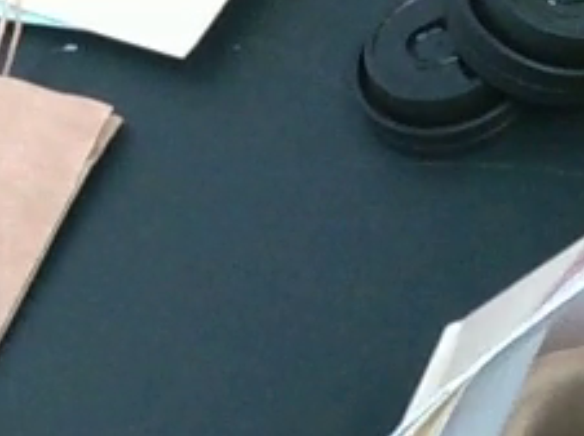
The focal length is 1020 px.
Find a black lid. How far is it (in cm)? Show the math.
Location: (427, 101)
Opposite edges: (367, 114), (462, 60)
Apparent span = √((462 - 367)² + (114 - 60)²) = 109 px
Real span ≈ 4.9 cm
Distance from the camera = focal length × real span / apparent span = 1020 × 4.9 / 109 = 45.9 cm
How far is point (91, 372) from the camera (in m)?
0.478
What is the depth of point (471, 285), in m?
0.431
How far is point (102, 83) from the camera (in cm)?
56.5
